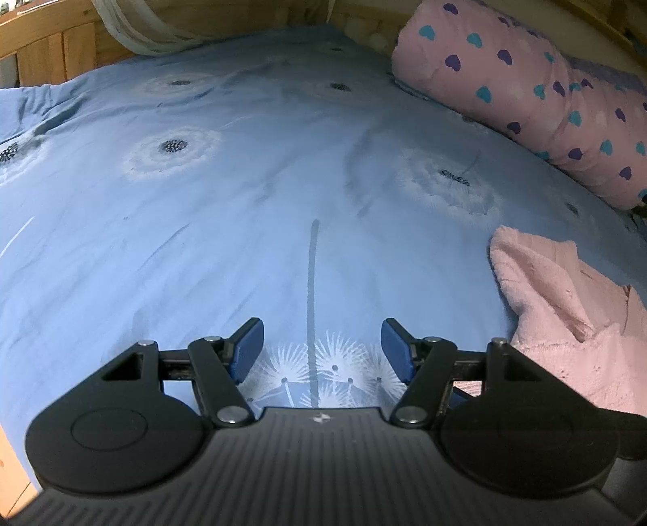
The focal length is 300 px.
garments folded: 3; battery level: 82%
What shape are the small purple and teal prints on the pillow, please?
They are heart-shaped.

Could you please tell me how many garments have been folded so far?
3 garments

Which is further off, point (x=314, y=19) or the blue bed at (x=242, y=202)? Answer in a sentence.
Checking point (x=314, y=19) against the blue bed at (x=242, y=202), the farther from the camera turns out to be point (x=314, y=19).

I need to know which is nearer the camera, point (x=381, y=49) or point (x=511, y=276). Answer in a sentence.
Checking point (x=381, y=49) against point (x=511, y=276), the one with less depth is point (x=511, y=276).

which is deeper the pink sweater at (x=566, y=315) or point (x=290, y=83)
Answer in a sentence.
As for the pink sweater at (x=566, y=315) and point (x=290, y=83), the farther away is point (x=290, y=83).

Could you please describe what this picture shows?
A black gripper with two jaws faces a bed with a blue dandelion-patterned sheet, a pink pillow with a heart print at the top right, and a fluffy pink garment or cloth on the right.

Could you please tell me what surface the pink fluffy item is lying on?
It is lying on a bed covered with a blue patterned sheet.

